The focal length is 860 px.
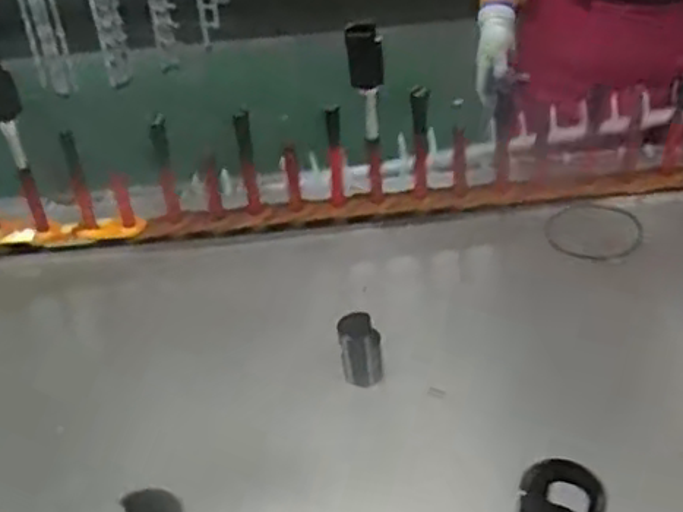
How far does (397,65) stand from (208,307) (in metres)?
1.258

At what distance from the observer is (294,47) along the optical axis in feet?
8.811

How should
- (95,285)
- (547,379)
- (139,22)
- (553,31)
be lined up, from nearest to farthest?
(95,285) → (547,379) → (553,31) → (139,22)

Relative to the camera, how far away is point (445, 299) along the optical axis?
1119mm

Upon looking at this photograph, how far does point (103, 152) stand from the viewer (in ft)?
8.045

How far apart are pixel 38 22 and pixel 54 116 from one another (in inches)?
10.79

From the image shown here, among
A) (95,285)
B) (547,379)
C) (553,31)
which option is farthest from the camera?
(553,31)

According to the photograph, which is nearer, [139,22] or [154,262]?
[154,262]

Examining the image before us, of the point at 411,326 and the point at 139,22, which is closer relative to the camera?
the point at 411,326

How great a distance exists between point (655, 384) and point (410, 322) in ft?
1.080

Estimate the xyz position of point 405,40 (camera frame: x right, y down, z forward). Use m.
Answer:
(0.158, -0.529, 2.109)

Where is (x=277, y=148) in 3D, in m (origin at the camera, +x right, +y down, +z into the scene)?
(-0.202, -0.339, 2.715)

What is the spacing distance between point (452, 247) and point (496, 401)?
0.716 feet

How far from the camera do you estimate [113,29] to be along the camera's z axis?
230.8cm

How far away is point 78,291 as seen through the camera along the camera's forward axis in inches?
40.33

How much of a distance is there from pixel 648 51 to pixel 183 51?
1426 millimetres

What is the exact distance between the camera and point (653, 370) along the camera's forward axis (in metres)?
1.110

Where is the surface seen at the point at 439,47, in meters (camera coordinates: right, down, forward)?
(0.239, -0.508, 2.095)

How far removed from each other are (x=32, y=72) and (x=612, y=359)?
5.994 ft

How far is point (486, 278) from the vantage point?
1119 millimetres

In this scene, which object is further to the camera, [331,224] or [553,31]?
[553,31]

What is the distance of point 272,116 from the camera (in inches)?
106.20

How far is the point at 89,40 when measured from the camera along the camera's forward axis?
2325mm
